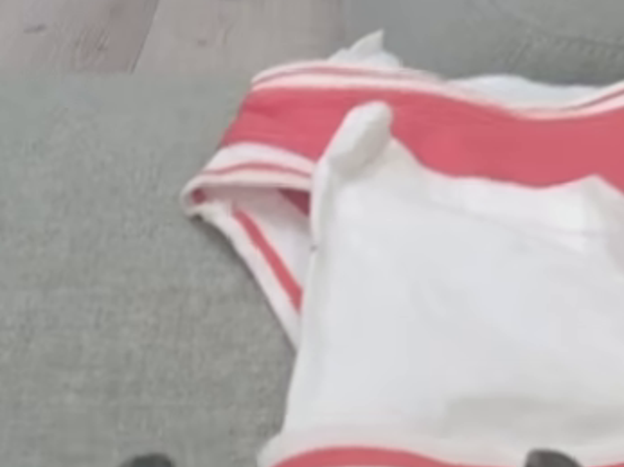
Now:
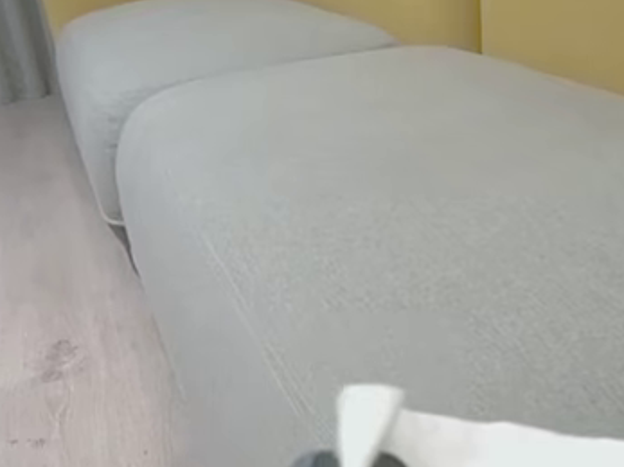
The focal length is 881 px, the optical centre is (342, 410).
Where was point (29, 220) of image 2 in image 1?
out of view
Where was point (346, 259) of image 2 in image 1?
out of view
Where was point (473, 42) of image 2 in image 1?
out of view
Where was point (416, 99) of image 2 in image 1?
out of view
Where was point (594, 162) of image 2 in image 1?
out of view
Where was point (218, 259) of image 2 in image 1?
out of view
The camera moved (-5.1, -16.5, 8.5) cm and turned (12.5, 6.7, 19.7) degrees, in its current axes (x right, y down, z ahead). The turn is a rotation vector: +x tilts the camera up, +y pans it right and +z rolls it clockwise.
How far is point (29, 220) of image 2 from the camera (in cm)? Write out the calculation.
Match in image 1: out of view, so can't triangulate
Depth by eye ≈ 192.8 cm
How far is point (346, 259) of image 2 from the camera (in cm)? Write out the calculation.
Match in image 1: out of view, so can't triangulate
Depth by eye ≈ 62.6 cm
